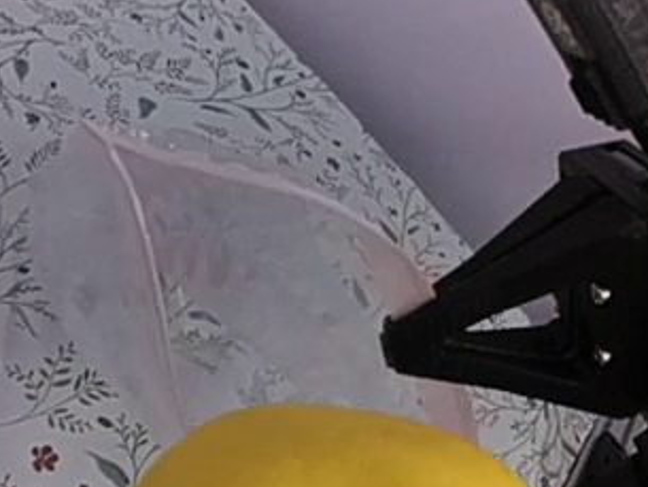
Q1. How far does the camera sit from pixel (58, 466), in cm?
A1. 38.0 cm

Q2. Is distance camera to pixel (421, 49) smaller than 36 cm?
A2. no

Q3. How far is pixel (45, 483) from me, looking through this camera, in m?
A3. 0.368 m

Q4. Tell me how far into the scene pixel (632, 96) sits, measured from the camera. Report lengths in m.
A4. 0.172 m

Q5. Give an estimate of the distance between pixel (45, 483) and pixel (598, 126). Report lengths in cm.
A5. 64.2 cm

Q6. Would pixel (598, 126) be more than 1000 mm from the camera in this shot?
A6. no

